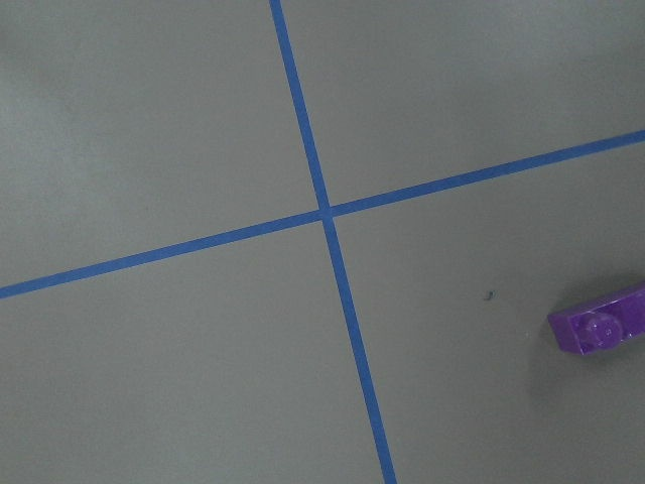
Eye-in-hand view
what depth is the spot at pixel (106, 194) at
0.433 m
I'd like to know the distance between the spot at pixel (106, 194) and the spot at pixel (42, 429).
0.217 m
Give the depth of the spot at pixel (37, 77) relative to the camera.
0.450 m
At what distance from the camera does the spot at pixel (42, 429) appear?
0.415 m
